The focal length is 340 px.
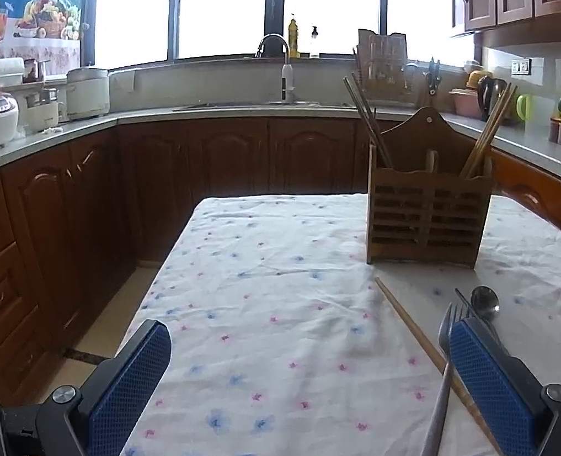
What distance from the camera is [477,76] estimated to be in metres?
1.46

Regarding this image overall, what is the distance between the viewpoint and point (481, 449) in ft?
0.52

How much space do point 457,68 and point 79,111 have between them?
2.16 m

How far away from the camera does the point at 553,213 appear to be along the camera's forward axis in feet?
1.87

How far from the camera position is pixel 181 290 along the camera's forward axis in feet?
1.16

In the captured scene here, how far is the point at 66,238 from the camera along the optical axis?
1091mm

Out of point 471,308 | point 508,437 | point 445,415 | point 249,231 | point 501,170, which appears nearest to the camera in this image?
point 508,437

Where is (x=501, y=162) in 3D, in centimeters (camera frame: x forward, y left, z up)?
(79.3, -61.0, 18.3)

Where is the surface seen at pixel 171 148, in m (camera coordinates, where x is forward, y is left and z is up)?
(1.405, 0.476, 0.340)

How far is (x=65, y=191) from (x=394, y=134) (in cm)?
115.7

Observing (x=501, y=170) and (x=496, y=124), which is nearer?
(x=496, y=124)

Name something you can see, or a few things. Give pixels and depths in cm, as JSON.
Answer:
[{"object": "white cloth", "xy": [283, 343], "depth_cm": 27.6}, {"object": "holder", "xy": [427, 211], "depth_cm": 35.9}, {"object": "fork", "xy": [438, 404], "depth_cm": 20.2}, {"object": "chopstick", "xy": [419, 336], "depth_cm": 27.2}]

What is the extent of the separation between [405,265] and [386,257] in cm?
2.5

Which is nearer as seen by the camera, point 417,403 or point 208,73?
point 417,403

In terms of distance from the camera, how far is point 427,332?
0.910 ft

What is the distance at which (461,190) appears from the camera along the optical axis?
34.1cm

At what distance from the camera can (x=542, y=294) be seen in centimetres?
30.2

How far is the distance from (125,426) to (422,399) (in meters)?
0.21
